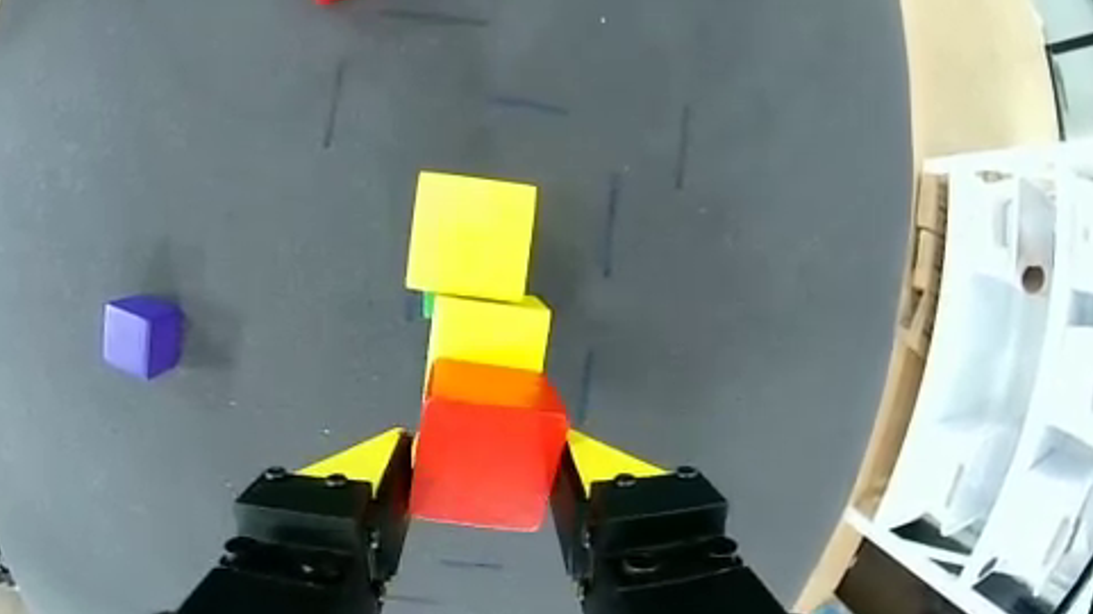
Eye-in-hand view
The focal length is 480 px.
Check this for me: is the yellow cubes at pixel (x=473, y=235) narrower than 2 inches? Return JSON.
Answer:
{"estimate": true}
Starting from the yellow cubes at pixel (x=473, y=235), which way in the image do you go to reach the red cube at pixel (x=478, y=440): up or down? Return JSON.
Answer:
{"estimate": "down"}
